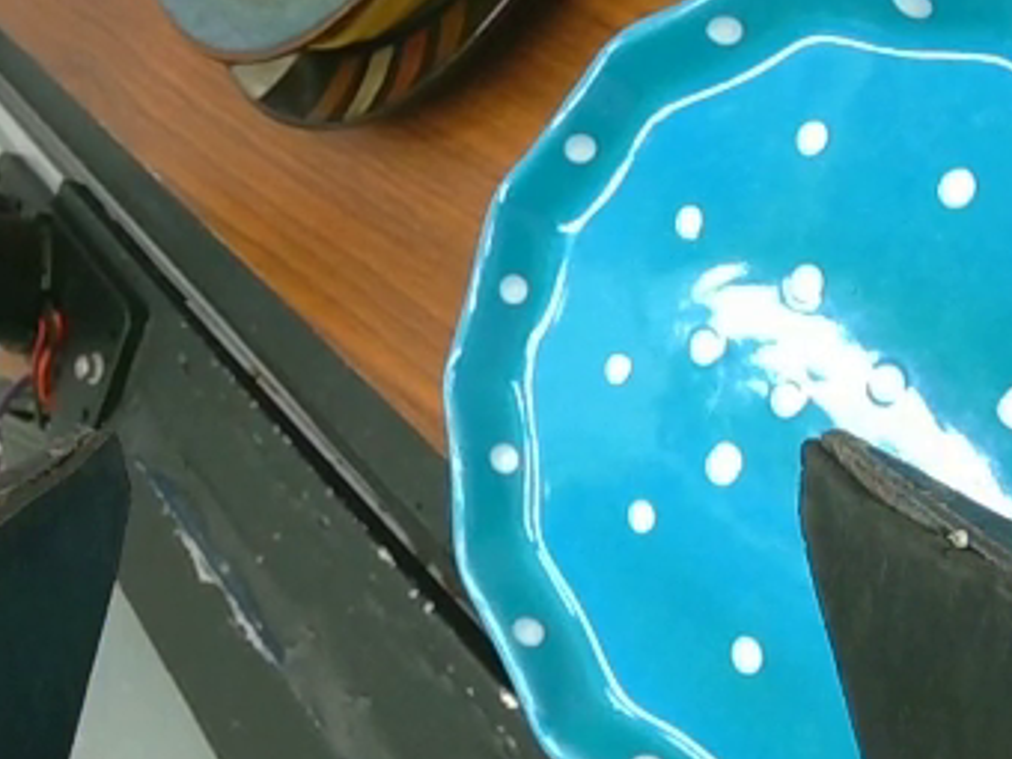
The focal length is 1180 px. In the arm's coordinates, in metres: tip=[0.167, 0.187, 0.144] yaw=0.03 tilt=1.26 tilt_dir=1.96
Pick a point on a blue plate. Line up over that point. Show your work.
Blue plate: pixel (870, 194)
Spot straight below the gripper: (954, 494)
Gap right in the image ≈ -0.008 m
Gap up in the image ≈ 0.063 m
Image right, in the arm's axes = (cos(yaw), sin(yaw)) = (cos(0.03), sin(0.03)) = (1.000, 0.030)
Image up, in the arm's axes = (-sin(yaw), cos(yaw)) = (-0.030, 1.000)
Move = gap right × image right + gap up × image up = -0.008 × (1.000, 0.030) + 0.063 × (-0.030, 1.000) = (-0.010, 0.063) m
Target = tip + move = (0.167, 0.187) + (-0.010, 0.063) = (0.157, 0.250) m
Length of the move = √((-0.010)² + 0.063²) = 0.064 m
Lined up before moving (within 0.02 m)? 0.064 ≥ 0.02, so no
